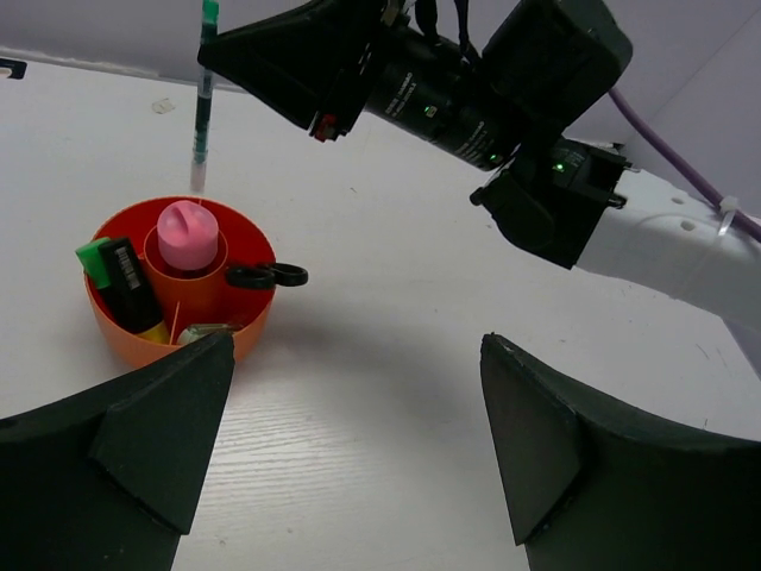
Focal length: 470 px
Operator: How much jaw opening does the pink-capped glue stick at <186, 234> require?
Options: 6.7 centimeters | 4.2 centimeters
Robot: 4.2 centimeters
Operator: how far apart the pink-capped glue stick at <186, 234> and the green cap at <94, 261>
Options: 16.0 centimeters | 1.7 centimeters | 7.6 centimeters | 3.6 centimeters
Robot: 7.6 centimeters
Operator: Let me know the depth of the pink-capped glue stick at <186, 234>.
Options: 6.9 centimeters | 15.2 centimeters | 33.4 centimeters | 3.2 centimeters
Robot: 33.4 centimeters
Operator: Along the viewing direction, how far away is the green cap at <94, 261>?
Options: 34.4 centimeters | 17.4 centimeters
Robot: 34.4 centimeters
